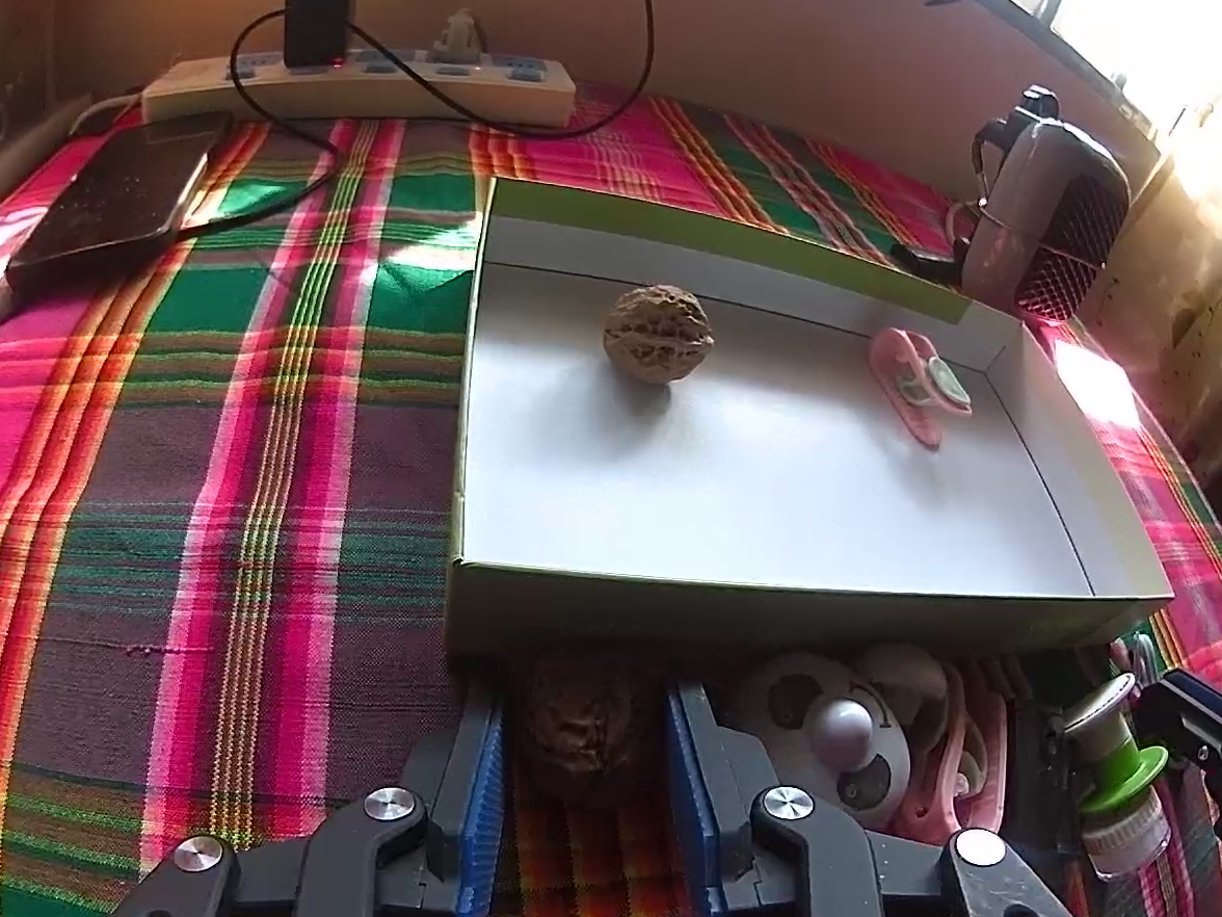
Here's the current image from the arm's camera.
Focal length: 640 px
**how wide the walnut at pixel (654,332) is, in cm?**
I'd estimate 3.1 cm.

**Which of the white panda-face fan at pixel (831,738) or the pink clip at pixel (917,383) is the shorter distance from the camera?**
Pretty sure it's the white panda-face fan.

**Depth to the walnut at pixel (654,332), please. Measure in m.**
Depth: 0.175 m.

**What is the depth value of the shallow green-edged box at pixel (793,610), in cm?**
I'd estimate 12.1 cm.

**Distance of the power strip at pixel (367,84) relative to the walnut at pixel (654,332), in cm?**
~25.0 cm

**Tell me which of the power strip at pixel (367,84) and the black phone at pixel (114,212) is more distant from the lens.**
The power strip is further.

